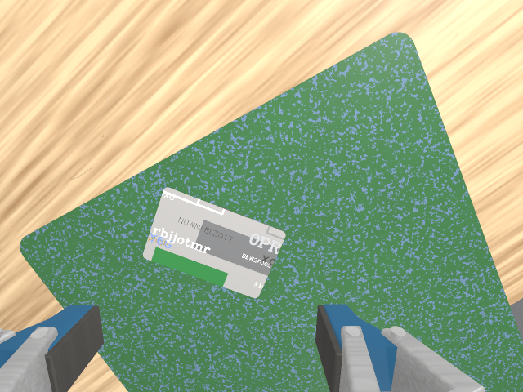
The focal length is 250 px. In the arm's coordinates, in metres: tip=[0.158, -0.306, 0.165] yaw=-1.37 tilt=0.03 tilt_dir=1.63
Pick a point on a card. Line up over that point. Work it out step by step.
Card: pixel (212, 242)
Going straight down, the gripper lands at: (231, 250)
Error right in the image ~ -0.013 m
Error up in the image ~ 0.005 m
Image right, in the arm's axes = (cos(yaw), sin(yaw)) = (cos(-1.37), sin(-1.37)) = (0.199, -0.980)
Image up, in the arm's axes = (-sin(yaw), cos(yaw)) = (0.980, 0.199)
Move = error right * image right + error up * image up = -0.013 * (0.199, -0.980) + 0.005 * (0.980, 0.199) = (0.002, 0.014) m
Target = tip + move = (0.158, -0.306) + (0.002, 0.014) = (0.160, -0.292) m
Distance to move = sqrt(0.002**2 + 0.014**2) = 0.014 m
Lined up already (within 0.02 m)? 0.014 < 0.02, so yes
